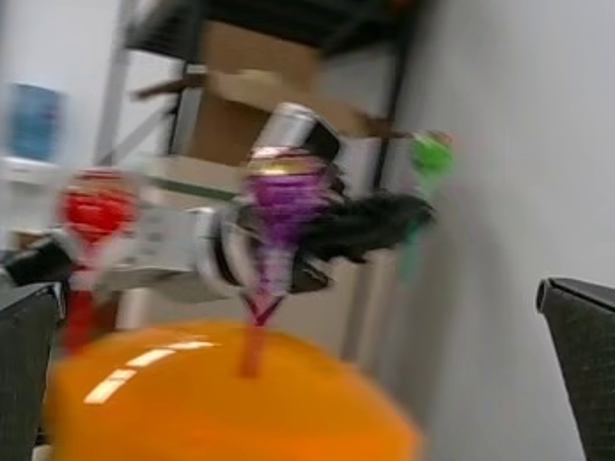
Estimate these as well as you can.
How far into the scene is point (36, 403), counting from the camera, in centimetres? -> about 8.9 centimetres
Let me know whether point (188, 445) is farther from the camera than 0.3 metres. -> nope
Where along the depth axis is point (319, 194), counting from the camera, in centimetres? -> about 24.0 centimetres
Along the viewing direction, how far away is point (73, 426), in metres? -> about 0.223 metres
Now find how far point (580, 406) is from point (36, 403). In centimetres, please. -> about 7.2 centimetres
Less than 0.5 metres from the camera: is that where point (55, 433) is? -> yep
